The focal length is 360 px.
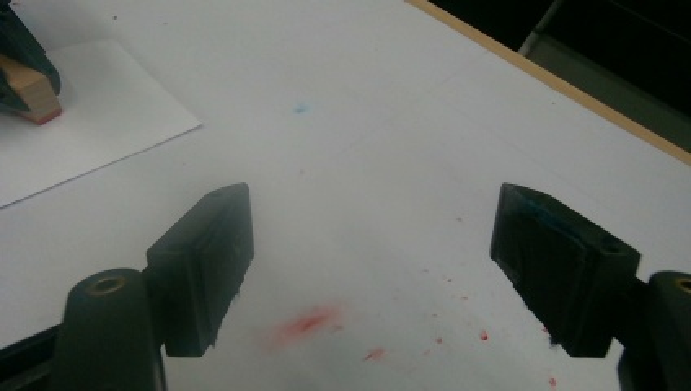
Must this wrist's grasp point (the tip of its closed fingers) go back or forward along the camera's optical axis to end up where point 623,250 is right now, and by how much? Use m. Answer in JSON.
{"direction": "back", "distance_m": 0.045}

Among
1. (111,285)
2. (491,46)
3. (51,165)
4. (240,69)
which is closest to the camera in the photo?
(111,285)

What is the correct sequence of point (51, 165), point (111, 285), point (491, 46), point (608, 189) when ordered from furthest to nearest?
point (491, 46) → point (608, 189) → point (51, 165) → point (111, 285)

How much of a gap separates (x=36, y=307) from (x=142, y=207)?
55mm

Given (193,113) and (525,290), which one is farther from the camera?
(193,113)

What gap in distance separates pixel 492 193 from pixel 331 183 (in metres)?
0.116

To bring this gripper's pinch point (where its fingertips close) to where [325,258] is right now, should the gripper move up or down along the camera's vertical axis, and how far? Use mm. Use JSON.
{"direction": "down", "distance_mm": 25}

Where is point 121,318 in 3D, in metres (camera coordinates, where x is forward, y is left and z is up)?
(0.054, 0.034, -0.019)

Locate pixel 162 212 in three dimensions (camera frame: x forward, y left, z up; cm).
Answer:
(17.1, 8.8, -0.8)

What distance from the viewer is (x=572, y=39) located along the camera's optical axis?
4.747 ft

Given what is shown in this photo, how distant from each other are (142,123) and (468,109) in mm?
250

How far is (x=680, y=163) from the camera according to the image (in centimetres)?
35.9

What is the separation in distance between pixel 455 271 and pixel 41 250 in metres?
0.194

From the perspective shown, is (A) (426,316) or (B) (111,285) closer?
(B) (111,285)

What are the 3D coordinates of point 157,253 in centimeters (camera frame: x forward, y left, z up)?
(6.3, 3.4, -1.0)

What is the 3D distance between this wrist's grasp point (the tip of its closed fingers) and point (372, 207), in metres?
0.096

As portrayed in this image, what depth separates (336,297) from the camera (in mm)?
167

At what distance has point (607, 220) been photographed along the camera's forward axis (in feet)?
0.865

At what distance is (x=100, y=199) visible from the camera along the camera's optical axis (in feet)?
0.548

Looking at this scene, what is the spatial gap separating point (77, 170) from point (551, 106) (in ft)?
1.296

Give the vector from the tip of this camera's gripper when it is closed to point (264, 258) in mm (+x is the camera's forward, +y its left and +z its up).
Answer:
(58, 47, -24)

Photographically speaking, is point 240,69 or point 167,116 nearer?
point 167,116

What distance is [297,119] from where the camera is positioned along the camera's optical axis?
0.240 meters

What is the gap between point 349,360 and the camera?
150 mm

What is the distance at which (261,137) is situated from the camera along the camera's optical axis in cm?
22.1

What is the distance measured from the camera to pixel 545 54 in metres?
1.522

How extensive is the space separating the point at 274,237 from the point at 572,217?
0.133 m
